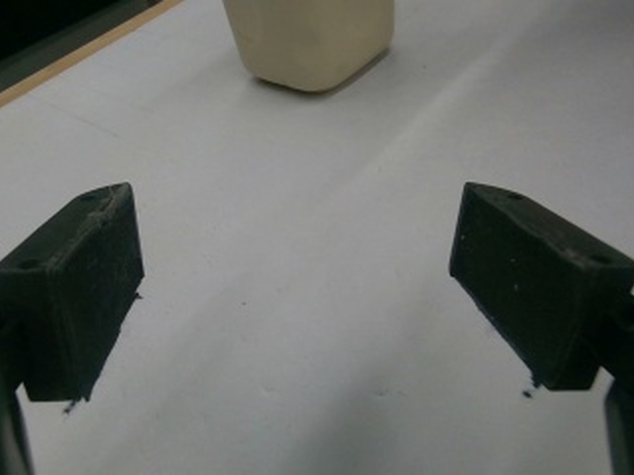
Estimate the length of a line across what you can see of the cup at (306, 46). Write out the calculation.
Real size ~ 9.4 cm
Edge pixels: (236, 46), (389, 46)
Size in the image = 389 - 236 = 153 px
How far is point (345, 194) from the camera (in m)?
0.195
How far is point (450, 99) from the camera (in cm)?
22.7
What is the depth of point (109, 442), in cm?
14.0
